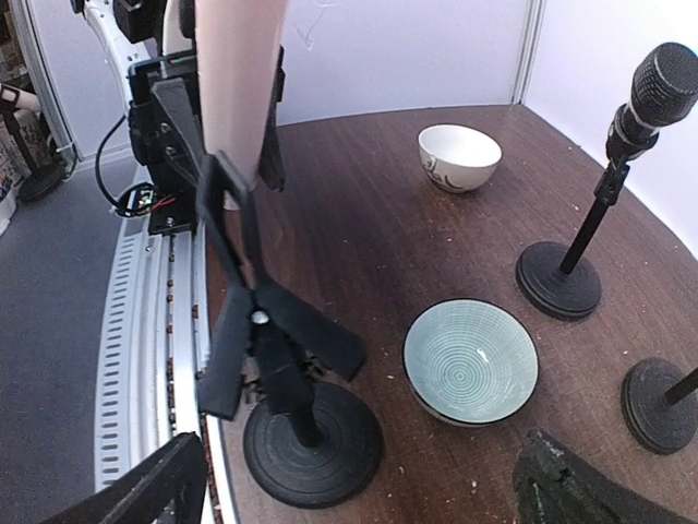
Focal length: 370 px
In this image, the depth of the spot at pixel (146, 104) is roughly 7.3 in.
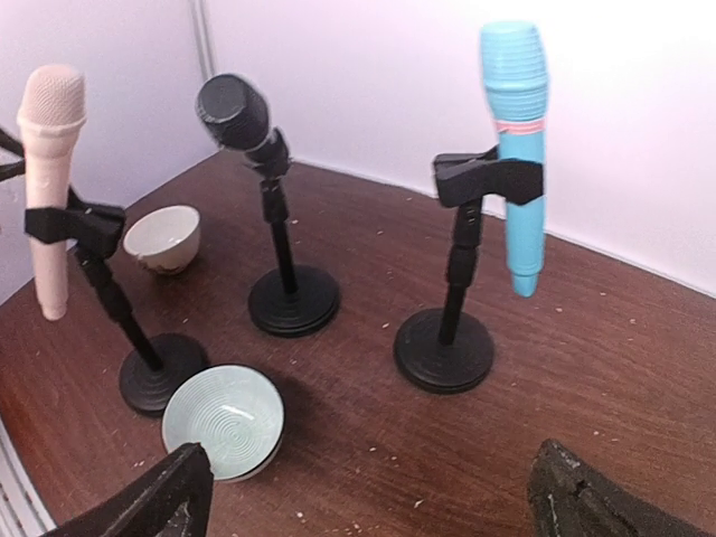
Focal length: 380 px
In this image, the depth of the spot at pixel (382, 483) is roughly 11.7 in.
